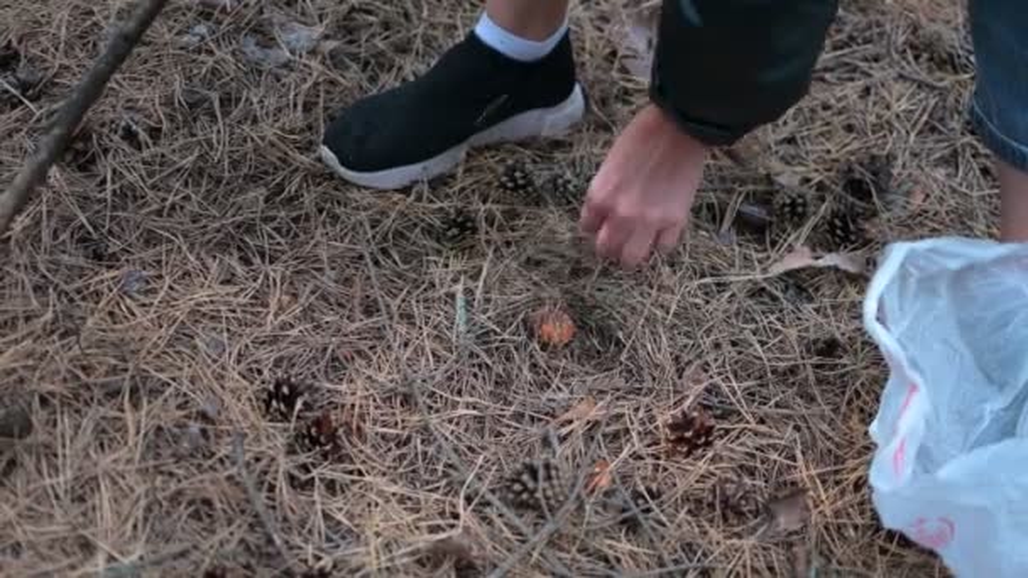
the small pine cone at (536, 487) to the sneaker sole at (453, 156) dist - 0.4 m
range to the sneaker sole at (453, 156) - 1.7 m
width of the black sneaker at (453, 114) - 0.1 m
